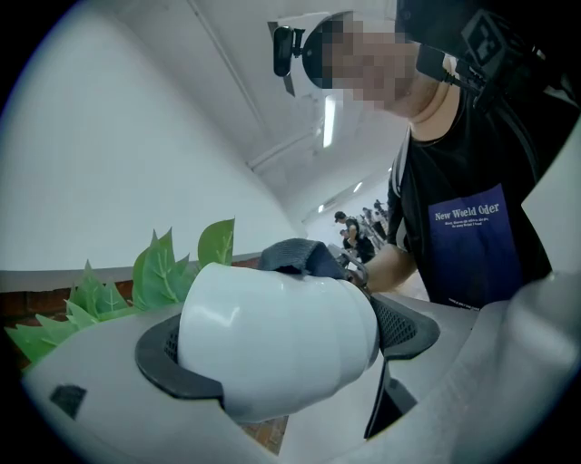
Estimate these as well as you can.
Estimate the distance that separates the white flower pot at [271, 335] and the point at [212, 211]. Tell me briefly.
Looks like 62.7 cm.
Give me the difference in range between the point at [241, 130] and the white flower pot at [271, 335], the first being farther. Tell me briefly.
Looks like 157.5 cm.
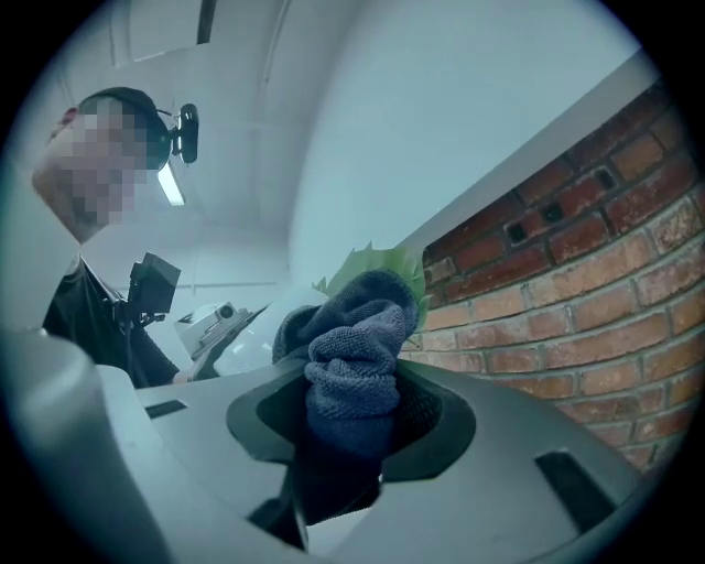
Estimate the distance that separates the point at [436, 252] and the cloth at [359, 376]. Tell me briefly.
Looks like 42.1 cm.
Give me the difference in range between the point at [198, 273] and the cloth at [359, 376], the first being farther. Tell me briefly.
Looks like 191.2 cm.
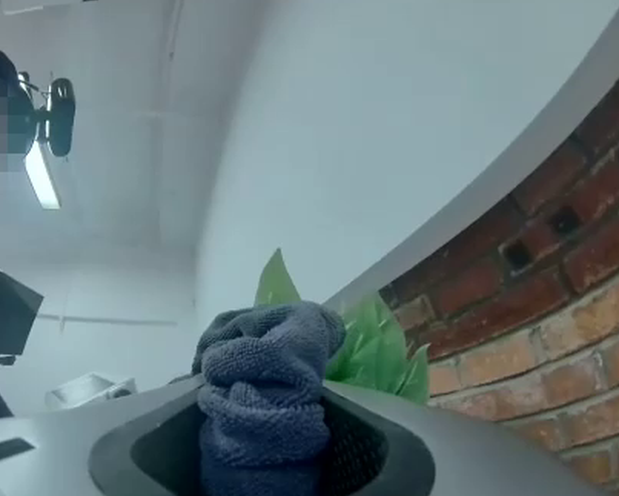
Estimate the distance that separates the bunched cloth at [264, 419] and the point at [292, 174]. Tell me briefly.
Looks like 54.2 cm.
